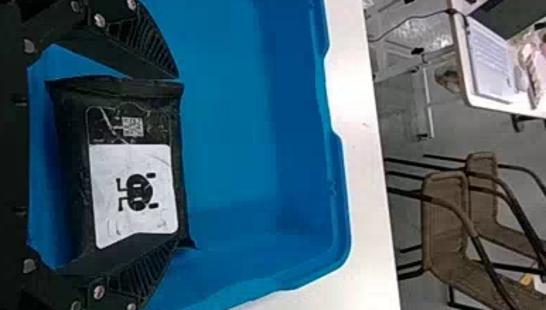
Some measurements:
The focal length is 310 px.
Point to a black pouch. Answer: column 122, row 170
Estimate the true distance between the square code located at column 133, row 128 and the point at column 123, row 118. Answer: 0.4 inches
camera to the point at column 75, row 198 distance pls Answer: About 7.6 inches.
